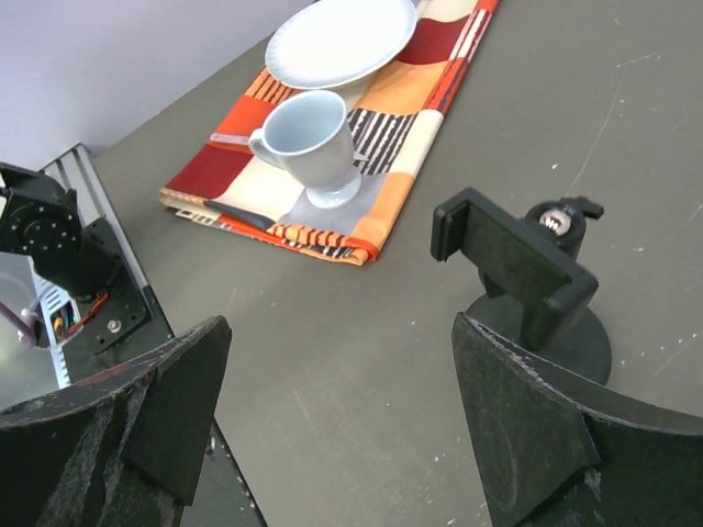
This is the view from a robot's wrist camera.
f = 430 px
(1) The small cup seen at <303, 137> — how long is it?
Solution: 11.4 centimeters
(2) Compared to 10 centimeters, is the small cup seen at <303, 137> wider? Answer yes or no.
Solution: No
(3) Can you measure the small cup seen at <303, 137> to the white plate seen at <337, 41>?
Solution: 23.7 centimeters
